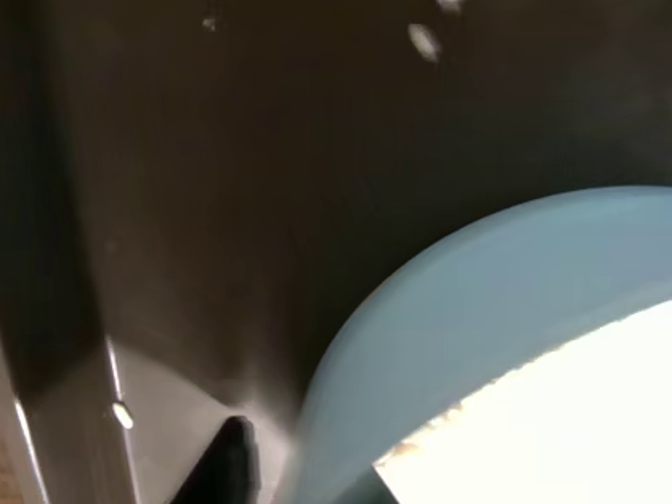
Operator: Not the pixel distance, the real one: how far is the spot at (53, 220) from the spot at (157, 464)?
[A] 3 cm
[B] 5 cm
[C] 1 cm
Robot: [B] 5 cm
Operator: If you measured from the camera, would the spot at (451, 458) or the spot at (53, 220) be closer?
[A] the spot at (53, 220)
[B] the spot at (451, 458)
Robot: [A] the spot at (53, 220)
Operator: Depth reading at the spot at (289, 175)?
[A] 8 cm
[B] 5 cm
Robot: [A] 8 cm
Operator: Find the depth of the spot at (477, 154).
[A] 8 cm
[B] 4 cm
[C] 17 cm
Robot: [A] 8 cm
